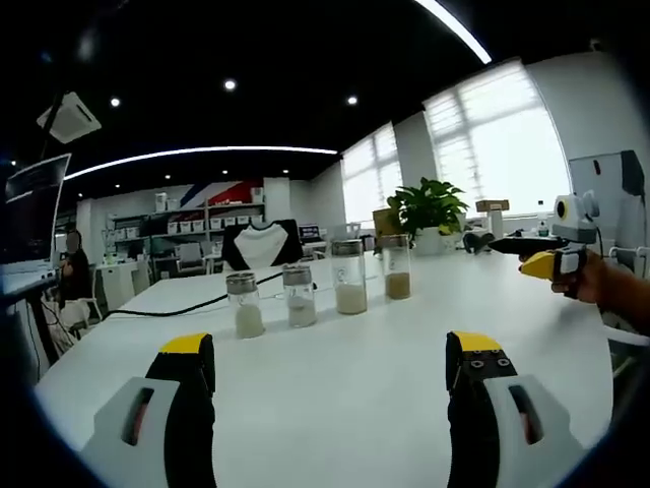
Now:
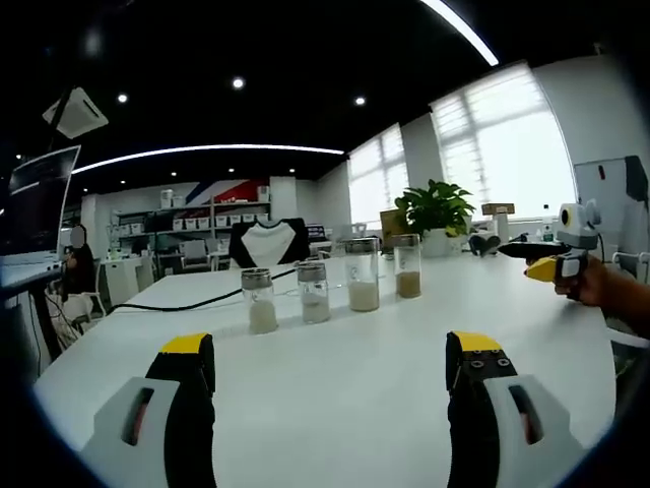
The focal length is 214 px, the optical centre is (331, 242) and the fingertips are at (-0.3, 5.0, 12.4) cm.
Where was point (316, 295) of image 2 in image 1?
[302, 298]
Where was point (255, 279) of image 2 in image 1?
[240, 283]
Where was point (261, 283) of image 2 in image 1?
[246, 287]
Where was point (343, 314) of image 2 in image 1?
[331, 317]
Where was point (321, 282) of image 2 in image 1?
[308, 285]
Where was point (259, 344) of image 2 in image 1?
[250, 347]
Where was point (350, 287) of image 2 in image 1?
[338, 289]
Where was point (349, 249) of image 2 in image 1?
[335, 252]
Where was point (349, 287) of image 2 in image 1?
[337, 289]
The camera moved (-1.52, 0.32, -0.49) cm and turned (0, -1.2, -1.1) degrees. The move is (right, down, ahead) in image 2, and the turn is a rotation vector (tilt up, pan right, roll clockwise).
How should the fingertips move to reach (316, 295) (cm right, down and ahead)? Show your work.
In image 1: (302, 298)
Lens distortion: small
With the camera's turn undone = (302, 298) rotated by (0, 1.2, 1.1) degrees = (305, 297)
Disparity in x = 305 - 316 = -11 px
Pixels from centre = 305 - 331 = -26 px
Depth = (focal length * move right - pixels from centre * move ahead) / disparity = (214 * (-1.52) - (-26) * (-0.49)) / (-11) = (-325.28 - 12.74) / (-11) = -338.02 / (-11) = 30.7 cm
Right of the camera ≈ -2.3 cm
Down from the camera ≈ 7.7 cm
From the fingertips = (right, down, depth) - fingertips = (-2.3, 7.7, 30.7) - (-0.3, 5.0, 12.4) = (-2.0, 2.7, 18.3) cm
Is that point where the fingertips would close? no
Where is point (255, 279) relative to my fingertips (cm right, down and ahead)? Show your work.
In image 1: (240, 283)
Lens distortion: too large to triangulate
Depth by eye ≈ 27.3 cm
Right of the camera ≈ -10.3 cm
Down from the camera ≈ 4.9 cm
From the fingertips = (right, down, depth) - fingertips = (-10.3, 4.9, 27.3) - (-0.3, 5.0, 12.4) = (-10.0, -0.1, 14.9) cm
Is that point where the fingertips would close? no
